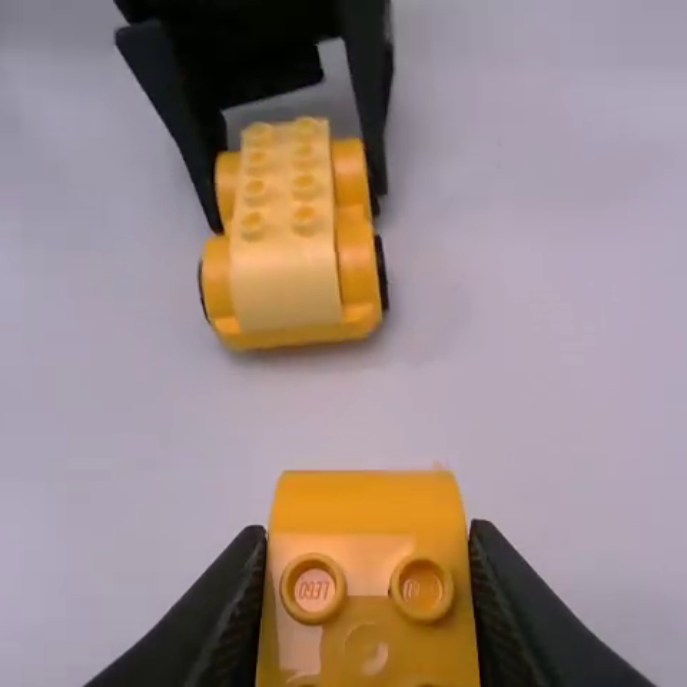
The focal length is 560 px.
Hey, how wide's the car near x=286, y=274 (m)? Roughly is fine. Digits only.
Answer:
0.05
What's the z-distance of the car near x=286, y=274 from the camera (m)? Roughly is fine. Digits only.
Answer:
0.17
